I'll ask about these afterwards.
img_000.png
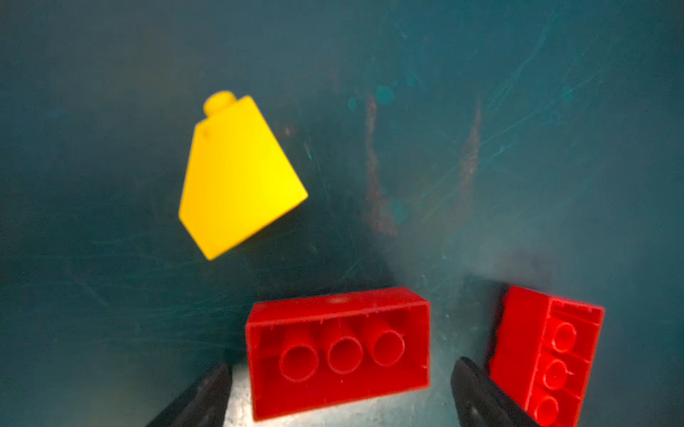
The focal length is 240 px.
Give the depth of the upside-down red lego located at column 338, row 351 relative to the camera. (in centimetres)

Approximately 8.6 centimetres

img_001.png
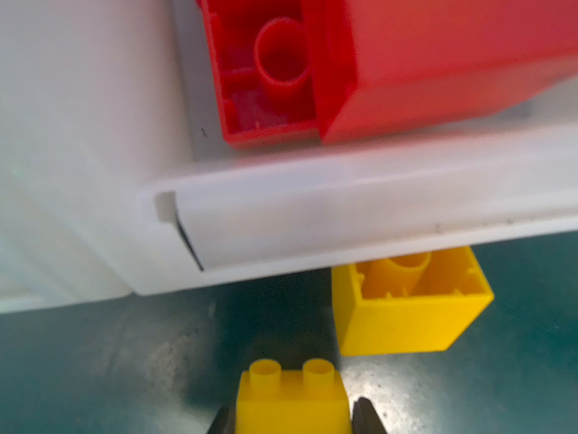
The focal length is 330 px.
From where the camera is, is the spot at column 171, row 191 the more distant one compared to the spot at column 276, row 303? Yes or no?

No

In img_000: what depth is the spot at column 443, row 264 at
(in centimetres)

Approximately 11.2 centimetres

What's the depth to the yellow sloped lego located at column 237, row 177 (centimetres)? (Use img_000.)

Approximately 6.4 centimetres

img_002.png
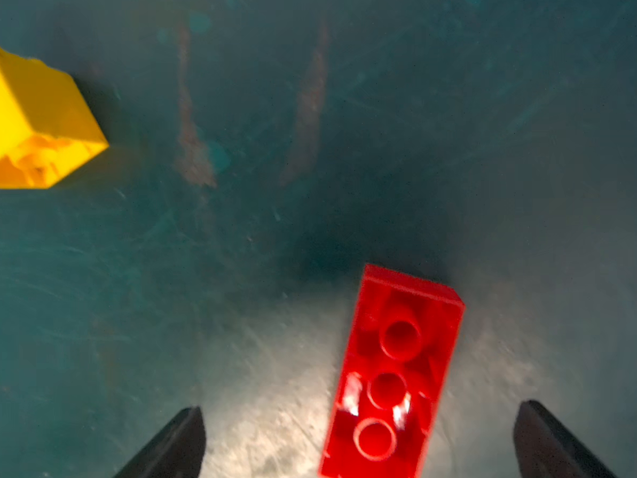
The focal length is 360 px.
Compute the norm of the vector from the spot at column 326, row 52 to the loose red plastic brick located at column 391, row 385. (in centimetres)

Approximately 10.8 centimetres

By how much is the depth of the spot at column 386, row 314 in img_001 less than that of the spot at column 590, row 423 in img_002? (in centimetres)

4.8 centimetres

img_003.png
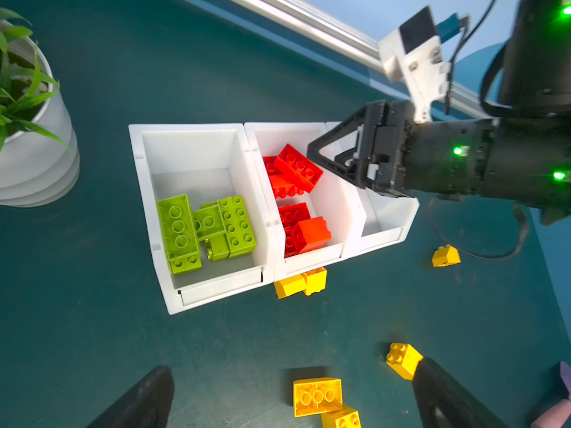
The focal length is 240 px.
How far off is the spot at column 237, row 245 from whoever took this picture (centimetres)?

Approximately 28.2 centimetres

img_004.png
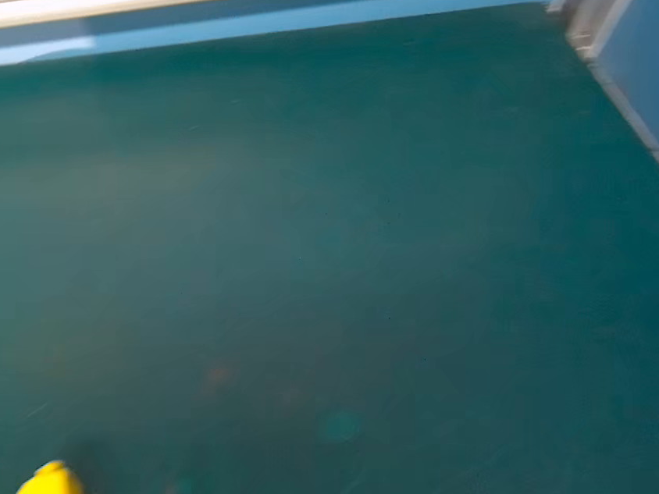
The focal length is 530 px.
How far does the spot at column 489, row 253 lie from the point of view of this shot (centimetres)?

Approximately 36.3 centimetres

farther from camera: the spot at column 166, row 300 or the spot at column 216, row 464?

The spot at column 166, row 300

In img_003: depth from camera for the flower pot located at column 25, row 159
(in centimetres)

Approximately 19.4 centimetres

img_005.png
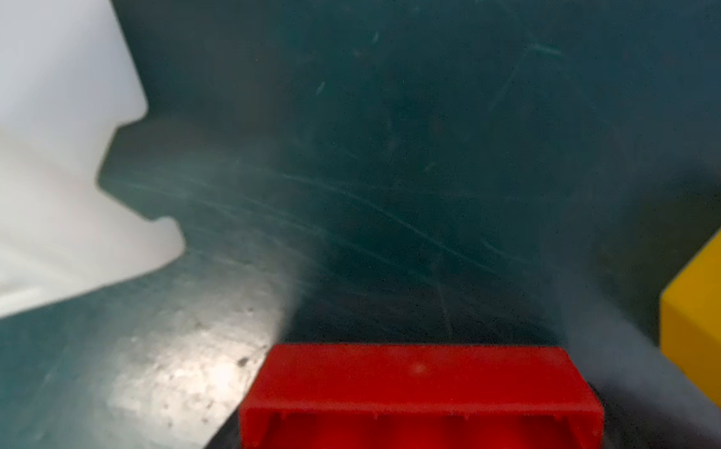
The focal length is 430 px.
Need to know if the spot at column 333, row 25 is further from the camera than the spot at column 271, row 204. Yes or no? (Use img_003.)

Yes

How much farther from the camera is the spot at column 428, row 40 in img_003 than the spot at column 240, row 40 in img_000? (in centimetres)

11.6 centimetres

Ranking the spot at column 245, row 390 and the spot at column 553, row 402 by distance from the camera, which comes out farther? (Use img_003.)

The spot at column 553, row 402

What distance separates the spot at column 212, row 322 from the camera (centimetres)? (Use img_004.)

Approximately 30.6 centimetres

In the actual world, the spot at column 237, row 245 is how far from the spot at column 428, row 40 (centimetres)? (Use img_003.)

Approximately 25.2 centimetres

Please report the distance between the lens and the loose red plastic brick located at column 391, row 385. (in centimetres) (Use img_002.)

Approximately 11.6 centimetres

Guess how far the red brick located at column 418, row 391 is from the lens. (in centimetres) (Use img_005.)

Approximately 7.8 centimetres

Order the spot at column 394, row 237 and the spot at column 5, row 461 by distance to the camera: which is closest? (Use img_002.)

The spot at column 394, row 237

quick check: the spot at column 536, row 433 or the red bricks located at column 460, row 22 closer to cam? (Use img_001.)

The red bricks located at column 460, row 22

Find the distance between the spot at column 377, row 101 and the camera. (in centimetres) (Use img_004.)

Approximately 43.4 centimetres

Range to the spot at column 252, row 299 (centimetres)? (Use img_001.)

Approximately 10.4 centimetres

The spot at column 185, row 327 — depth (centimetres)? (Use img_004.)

Approximately 30.1 centimetres

